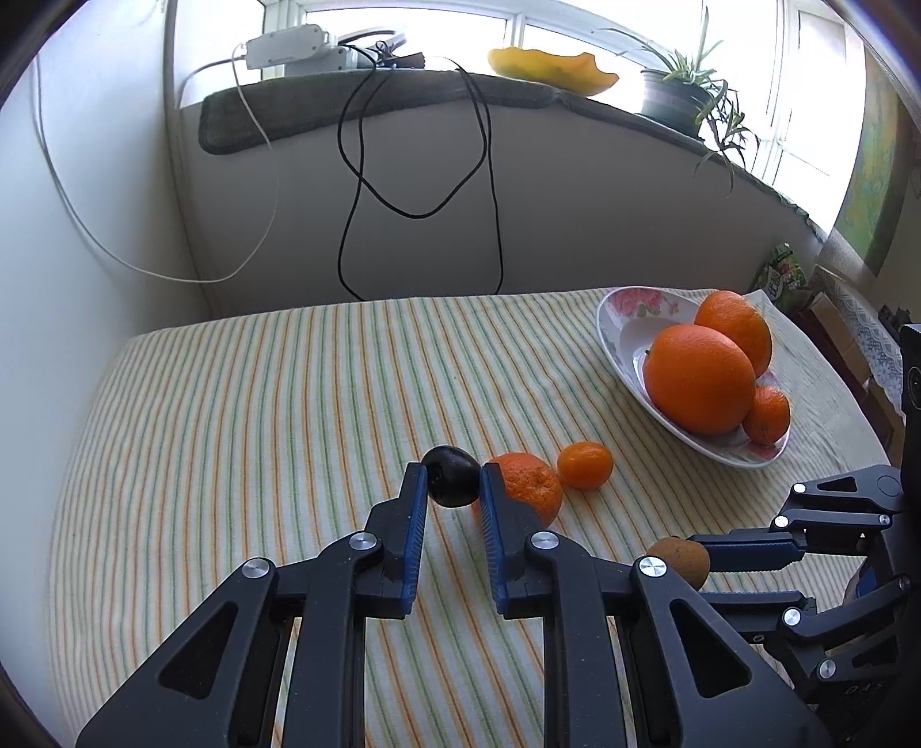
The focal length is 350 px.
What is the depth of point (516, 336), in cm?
25.1
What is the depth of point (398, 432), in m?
0.185
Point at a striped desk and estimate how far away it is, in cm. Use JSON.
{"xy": [259, 403], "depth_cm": 18.6}
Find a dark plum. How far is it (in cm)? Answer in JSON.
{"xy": [452, 475], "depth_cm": 12.1}
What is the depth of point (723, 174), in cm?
42.7
